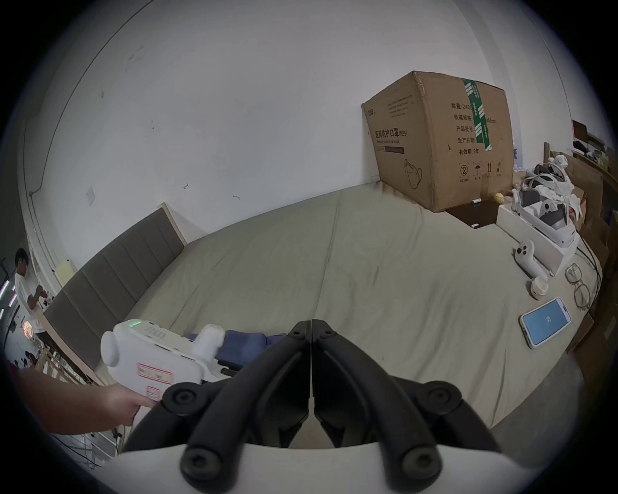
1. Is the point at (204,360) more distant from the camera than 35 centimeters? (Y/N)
N
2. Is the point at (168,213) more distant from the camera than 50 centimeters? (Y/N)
Y
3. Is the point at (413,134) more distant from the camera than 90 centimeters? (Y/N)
N
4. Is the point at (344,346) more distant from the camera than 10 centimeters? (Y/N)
N
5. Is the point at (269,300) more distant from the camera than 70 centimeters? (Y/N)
N
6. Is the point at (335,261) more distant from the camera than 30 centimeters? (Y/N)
Y
